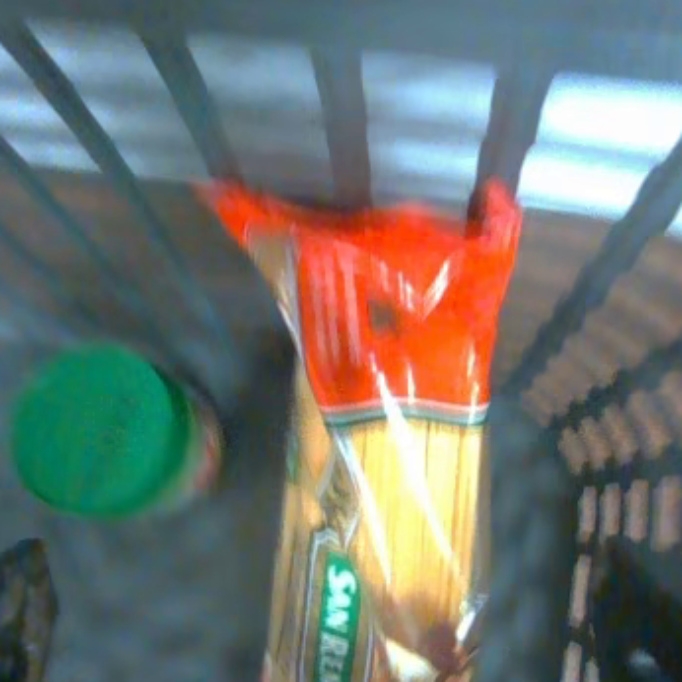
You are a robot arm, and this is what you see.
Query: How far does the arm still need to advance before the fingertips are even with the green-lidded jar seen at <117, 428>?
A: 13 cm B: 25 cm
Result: A
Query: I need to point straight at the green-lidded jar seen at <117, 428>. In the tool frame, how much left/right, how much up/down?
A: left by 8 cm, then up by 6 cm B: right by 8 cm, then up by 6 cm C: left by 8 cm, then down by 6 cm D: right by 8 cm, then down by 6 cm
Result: C
